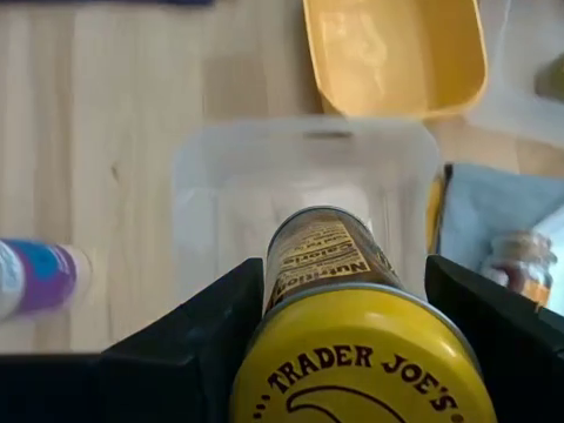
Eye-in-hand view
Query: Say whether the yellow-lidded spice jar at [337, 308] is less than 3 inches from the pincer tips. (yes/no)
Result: Yes.
